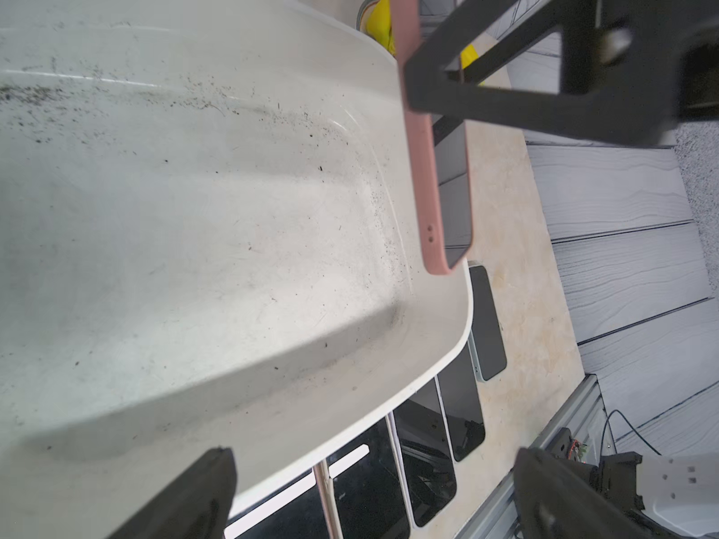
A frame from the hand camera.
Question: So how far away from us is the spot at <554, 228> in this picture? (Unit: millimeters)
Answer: 649mm

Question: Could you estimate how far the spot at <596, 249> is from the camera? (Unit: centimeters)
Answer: 61.1cm

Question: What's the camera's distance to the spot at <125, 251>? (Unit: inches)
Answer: 7.6in

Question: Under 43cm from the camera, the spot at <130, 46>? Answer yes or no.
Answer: yes

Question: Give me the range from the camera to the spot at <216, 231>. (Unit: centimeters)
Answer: 23.1cm

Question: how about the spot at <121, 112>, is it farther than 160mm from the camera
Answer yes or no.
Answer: yes

